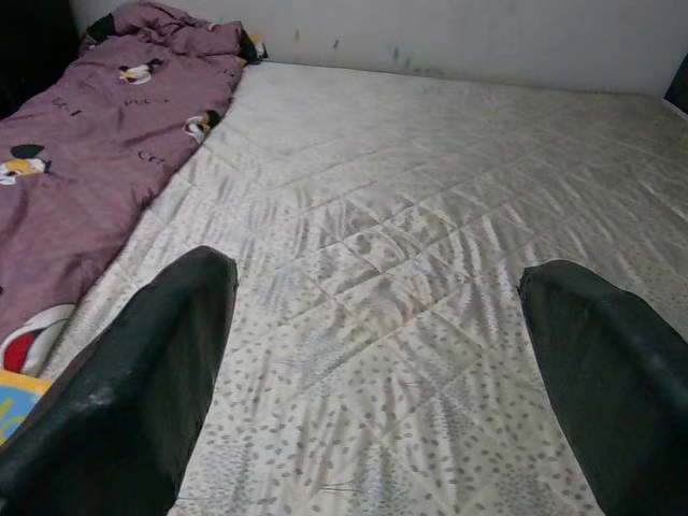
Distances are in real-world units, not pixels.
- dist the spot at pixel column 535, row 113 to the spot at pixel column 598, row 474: 1.300 m
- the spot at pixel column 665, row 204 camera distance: 0.886 m
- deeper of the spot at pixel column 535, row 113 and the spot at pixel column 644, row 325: The spot at pixel column 535, row 113
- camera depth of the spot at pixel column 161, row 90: 1.036 m
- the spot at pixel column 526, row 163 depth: 0.970 m
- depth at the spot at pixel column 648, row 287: 0.684 m
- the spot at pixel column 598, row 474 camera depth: 0.075 m
